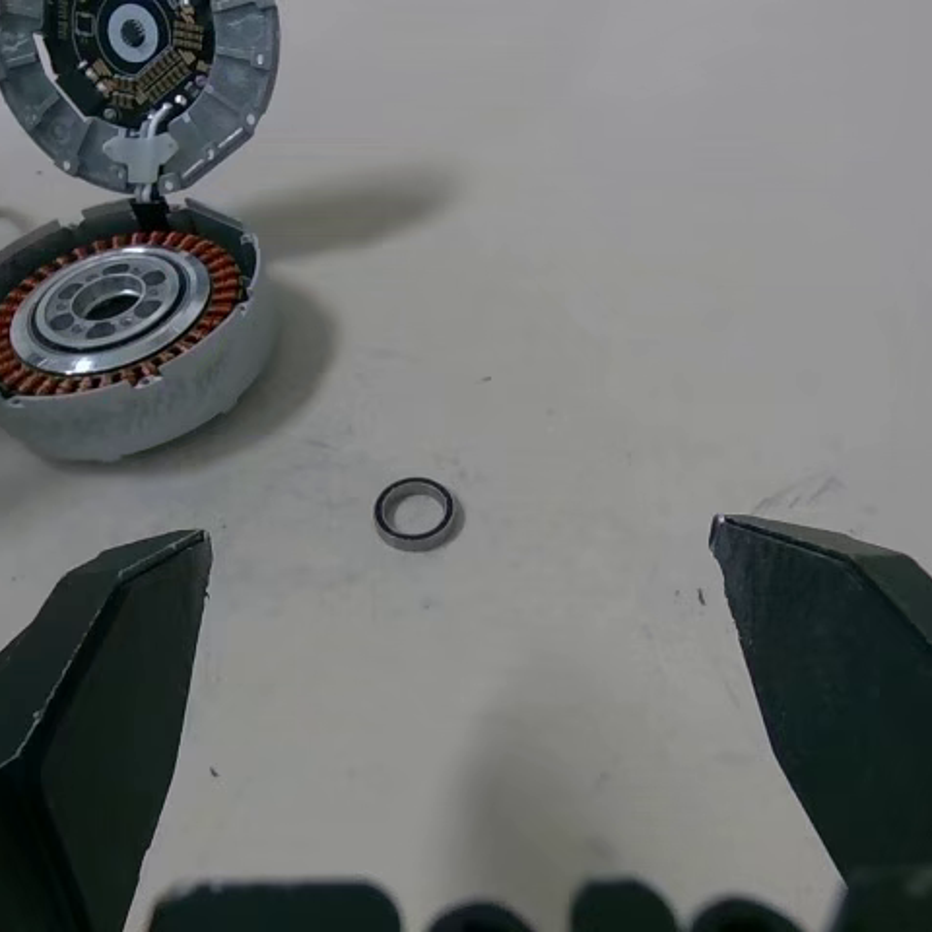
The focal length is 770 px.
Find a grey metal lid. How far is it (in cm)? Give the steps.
Pixel: (169, 78)
Opposite edges: (4, 99), (268, 99)
Size in pixels = 268 − 4 = 264 px
Physical size ≈ 8.3 cm
Depth = focal length × physical size / size in pixels = 770 × 8.3 / 264 = 24.2 cm
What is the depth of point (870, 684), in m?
0.072
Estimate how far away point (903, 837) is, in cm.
6.8
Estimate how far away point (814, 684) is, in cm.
8.0
